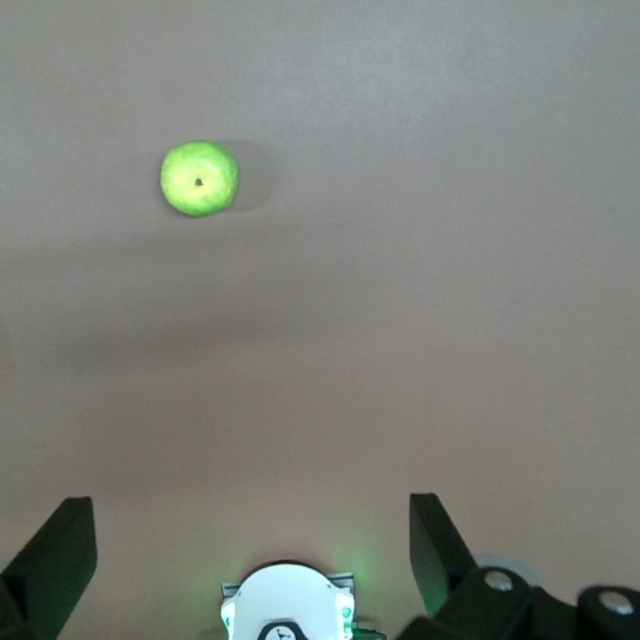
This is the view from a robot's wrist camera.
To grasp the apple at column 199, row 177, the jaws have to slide left.
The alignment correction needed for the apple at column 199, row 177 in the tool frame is 3in left and 6in up.
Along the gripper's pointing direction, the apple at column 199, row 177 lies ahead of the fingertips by 15in.
